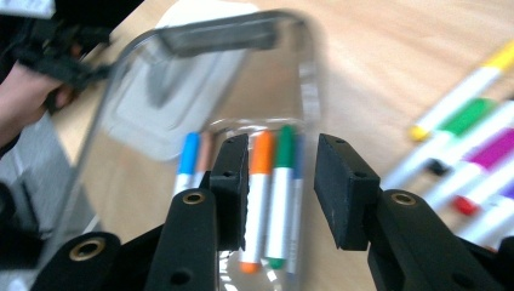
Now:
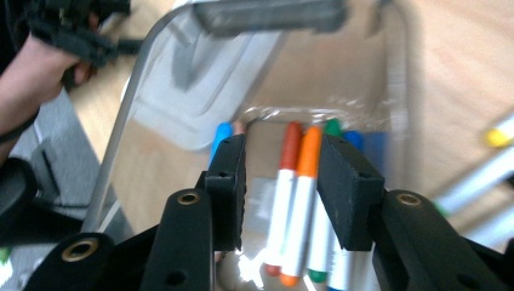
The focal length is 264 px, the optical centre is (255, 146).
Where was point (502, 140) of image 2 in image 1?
[422, 134]
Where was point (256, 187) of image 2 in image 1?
hidden
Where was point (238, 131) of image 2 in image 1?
[207, 140]
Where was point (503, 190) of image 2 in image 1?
[426, 176]
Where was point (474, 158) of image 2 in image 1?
[402, 150]
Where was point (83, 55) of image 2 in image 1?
[65, 79]
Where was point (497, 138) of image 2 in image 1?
[418, 133]
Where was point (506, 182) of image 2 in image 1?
[428, 169]
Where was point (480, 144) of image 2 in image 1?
[406, 139]
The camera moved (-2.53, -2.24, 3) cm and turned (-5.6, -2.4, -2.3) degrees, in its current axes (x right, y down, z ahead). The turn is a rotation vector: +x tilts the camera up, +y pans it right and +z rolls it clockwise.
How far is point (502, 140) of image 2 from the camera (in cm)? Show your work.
In image 1: (422, 134)
Lens distortion: small
With the camera's turn undone = (422, 134) rotated by (5.6, 2.4, 2.3) degrees = (440, 114)
Parallax in x = 440 - 502 = -62 px
Pixels from centre = 440 - 255 = 185 px
Depth = (focal length · move right - pixels from centre · move ahead) / parallax = (264 · (-2.53) - 185 · 3) / (-62) = (-667.92 - 555) / (-62) = -1222.92 / (-62) = 19.7 cm
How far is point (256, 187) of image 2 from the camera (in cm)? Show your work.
In image 1: hidden, so can't triangulate
Depth ≈ 25.9 cm
